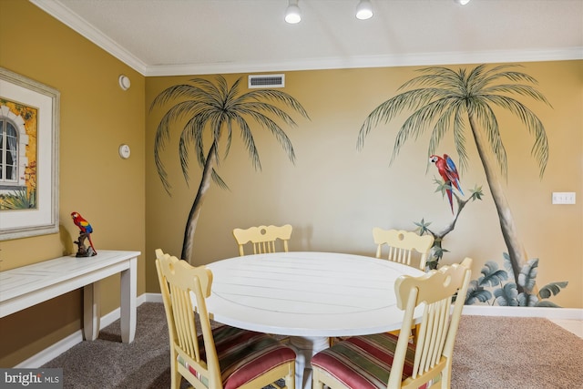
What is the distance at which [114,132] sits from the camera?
270 cm

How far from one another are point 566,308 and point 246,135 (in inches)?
142

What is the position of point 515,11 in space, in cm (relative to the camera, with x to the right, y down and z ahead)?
(165, -135, 211)

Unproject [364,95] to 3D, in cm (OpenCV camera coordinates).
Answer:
(76, -103, 294)

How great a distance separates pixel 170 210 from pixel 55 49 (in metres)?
1.67

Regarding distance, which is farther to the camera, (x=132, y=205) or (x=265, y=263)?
(x=132, y=205)

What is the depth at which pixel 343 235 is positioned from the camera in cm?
297

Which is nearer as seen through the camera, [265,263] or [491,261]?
[265,263]

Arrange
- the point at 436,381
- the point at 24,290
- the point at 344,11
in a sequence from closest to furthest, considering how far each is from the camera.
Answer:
the point at 436,381
the point at 24,290
the point at 344,11

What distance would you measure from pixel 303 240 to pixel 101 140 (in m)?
2.13

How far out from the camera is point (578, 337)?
2398 millimetres

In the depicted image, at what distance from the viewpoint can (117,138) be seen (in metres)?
2.74

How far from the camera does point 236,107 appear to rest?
10.0ft

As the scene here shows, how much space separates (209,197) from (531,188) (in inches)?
128

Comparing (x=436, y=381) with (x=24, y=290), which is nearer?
(x=436, y=381)

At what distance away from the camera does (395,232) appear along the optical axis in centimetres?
228

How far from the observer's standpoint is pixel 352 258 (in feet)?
7.08

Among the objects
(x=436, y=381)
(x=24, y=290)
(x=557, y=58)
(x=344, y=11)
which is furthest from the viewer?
(x=557, y=58)

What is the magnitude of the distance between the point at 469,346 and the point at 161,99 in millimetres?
3714

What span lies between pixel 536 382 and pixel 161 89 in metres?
4.04

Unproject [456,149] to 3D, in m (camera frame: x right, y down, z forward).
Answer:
(1.66, -0.45, 2.86)

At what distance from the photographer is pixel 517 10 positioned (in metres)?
2.10

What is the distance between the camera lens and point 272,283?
61.1 inches
